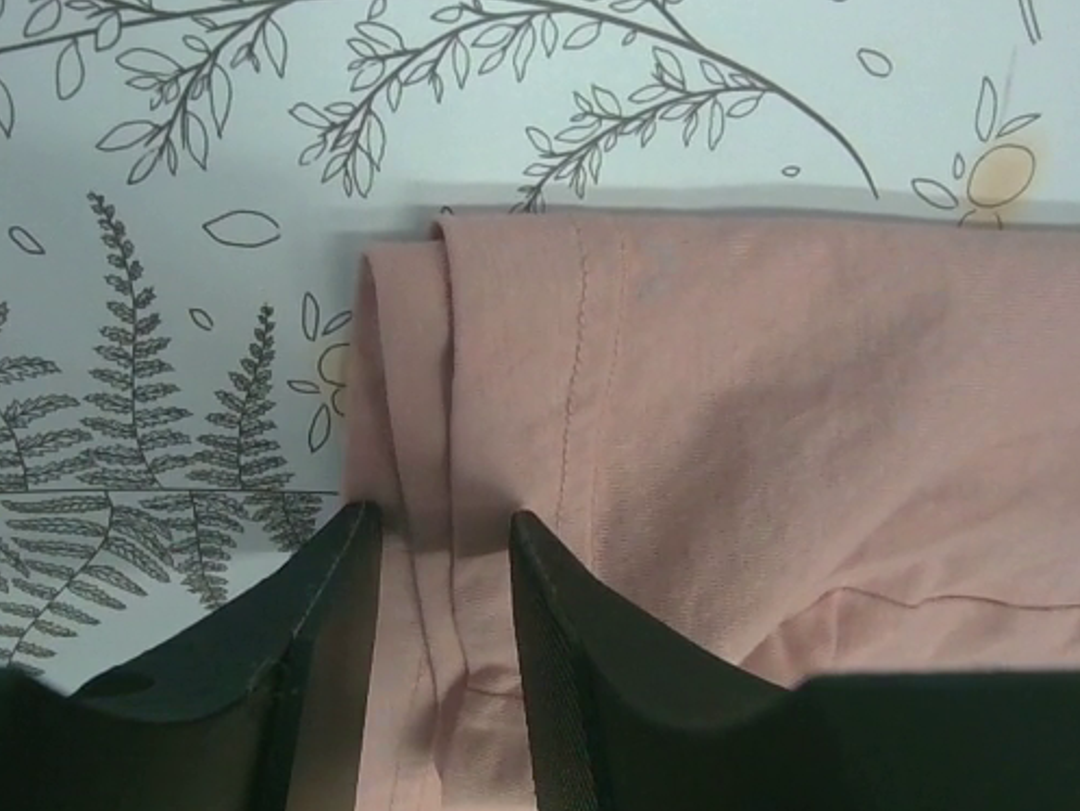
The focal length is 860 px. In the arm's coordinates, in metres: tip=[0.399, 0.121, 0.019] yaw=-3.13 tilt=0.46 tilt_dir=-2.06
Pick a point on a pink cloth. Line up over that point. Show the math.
Pink cloth: at (842, 444)
Where the gripper would land: (437, 524)
Gap right in the picture ≈ 0.071 m
Gap up in the picture ≈ 0.012 m
Picture right, in the arm's axes = (cos(yaw), sin(yaw)) = (cos(-3.13), sin(-3.13)) = (-1.000, -0.012)
Picture up, in the arm's axes = (-sin(yaw), cos(yaw)) = (0.012, -1.000)
Move = gap right · picture right + gap up · picture up = 0.071 · (-1.000, -0.012) + 0.012 · (0.012, -1.000) = (-0.071, -0.013) m
Goal = tip + move = (0.399, 0.121) + (-0.071, -0.013) = (0.328, 0.108) m
Length of the move = √((-0.071)² + (-0.013)²) = 0.072 m
Already lined up (within 0.02 m)? 0.072 ≥ 0.02, so no
